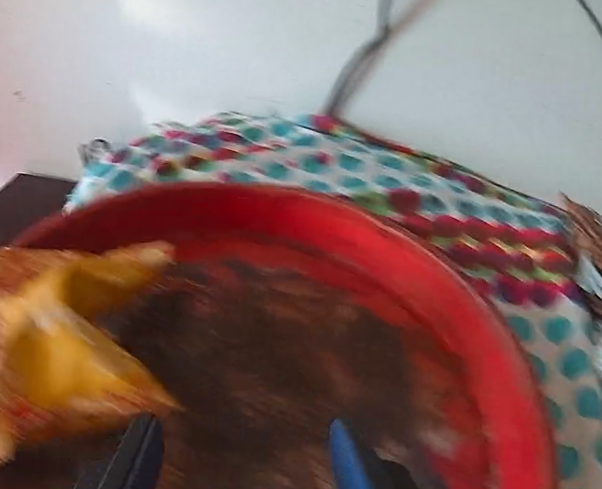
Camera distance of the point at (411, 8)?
345 millimeters or so.
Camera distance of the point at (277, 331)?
243 millimeters or so.
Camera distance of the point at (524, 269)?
322 millimeters or so.
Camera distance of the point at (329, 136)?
420 millimeters or so.
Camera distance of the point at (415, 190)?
376 millimeters or so.
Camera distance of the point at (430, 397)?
223 millimeters or so.
